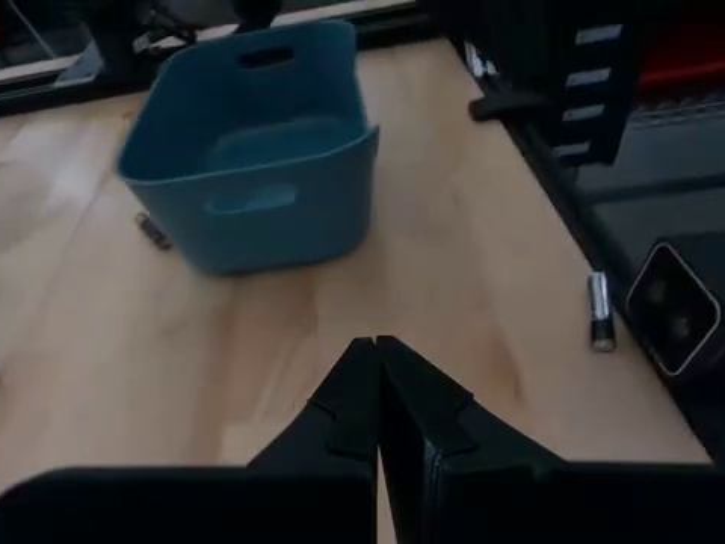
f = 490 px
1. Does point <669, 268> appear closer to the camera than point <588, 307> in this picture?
yes
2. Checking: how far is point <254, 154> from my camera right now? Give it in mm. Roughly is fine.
approximately 399 millimetres
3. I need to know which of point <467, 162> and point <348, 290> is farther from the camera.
point <467, 162>
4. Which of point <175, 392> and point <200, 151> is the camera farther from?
point <200, 151>
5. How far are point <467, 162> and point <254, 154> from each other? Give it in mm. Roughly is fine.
approximately 170 millimetres
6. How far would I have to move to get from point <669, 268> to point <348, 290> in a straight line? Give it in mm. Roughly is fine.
approximately 152 millimetres
